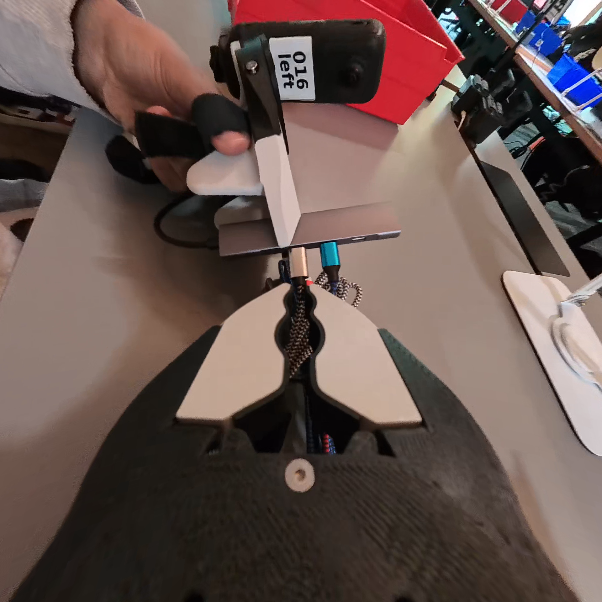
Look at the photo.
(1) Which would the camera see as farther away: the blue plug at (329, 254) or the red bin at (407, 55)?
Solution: the red bin
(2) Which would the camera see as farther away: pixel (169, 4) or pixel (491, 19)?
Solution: pixel (491, 19)
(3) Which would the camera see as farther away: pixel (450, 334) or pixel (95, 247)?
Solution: pixel (450, 334)
